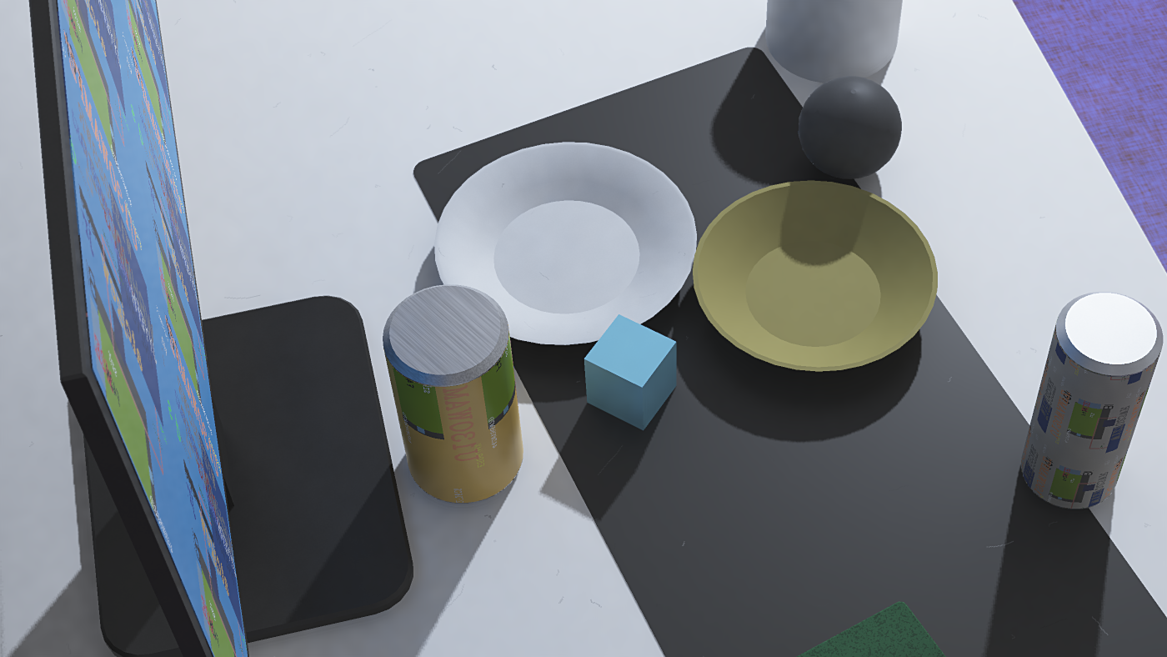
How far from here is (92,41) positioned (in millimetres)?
775

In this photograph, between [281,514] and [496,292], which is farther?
[496,292]

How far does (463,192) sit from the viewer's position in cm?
118.7

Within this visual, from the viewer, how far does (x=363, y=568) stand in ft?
3.413

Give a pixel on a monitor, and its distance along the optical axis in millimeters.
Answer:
(158, 390), 747 millimeters

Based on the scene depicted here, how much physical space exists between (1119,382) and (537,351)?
1.134 ft

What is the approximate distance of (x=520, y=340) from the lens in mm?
1140

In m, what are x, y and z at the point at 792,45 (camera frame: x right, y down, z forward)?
(0.136, -0.184, 1.245)

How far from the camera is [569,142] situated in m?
1.208

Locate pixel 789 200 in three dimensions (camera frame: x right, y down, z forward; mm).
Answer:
(126, -78, 1174)

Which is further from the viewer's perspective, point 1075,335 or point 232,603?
point 1075,335

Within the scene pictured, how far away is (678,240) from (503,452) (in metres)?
0.195

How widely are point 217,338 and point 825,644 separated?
0.411m

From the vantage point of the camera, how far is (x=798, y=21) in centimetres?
122.5

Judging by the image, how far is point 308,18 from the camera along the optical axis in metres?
1.315

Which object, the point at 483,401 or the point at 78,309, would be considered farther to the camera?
the point at 483,401

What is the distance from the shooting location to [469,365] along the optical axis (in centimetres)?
98.1

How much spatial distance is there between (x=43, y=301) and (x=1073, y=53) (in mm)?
1615

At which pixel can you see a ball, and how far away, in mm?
(849,127), 1158 mm
